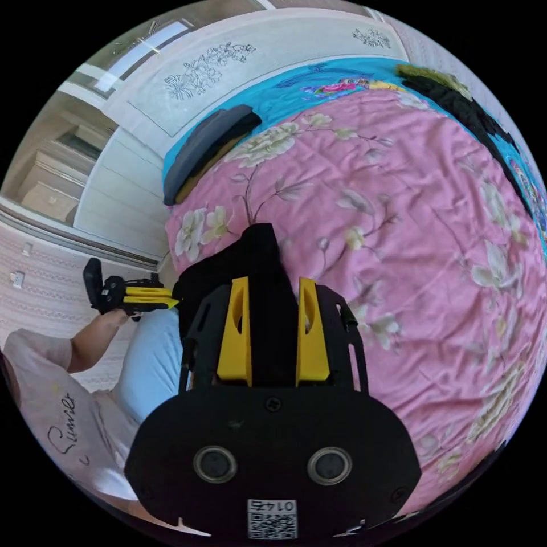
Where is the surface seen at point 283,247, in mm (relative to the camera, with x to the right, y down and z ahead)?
(14, -56, 271)

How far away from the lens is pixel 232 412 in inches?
1.64

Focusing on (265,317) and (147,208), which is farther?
(147,208)

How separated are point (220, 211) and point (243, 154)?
20.7 centimetres

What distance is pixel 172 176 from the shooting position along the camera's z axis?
0.427 meters

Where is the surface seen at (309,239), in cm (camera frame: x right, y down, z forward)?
(5.6, -6.6, 25.4)

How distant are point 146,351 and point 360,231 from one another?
0.539m

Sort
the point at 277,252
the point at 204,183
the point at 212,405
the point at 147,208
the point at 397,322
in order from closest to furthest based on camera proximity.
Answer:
the point at 212,405, the point at 397,322, the point at 277,252, the point at 204,183, the point at 147,208

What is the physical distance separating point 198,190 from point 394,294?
0.550 meters

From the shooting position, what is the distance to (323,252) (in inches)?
9.51

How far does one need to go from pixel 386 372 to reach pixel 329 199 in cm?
29.5

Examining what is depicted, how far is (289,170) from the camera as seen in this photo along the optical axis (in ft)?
1.004

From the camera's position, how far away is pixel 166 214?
1.234 m

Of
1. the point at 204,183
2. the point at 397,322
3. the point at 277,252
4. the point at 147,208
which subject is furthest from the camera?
the point at 147,208

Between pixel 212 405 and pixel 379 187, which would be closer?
pixel 212 405

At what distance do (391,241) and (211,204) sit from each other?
1.319ft

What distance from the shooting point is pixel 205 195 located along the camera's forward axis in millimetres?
390

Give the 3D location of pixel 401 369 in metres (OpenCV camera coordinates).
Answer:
(0.182, 0.129, 0.166)

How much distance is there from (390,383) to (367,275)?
0.544 feet

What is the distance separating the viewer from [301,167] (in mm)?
296

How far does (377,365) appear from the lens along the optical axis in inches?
7.15

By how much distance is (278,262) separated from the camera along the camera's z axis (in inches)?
10.39

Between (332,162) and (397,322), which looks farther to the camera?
(332,162)
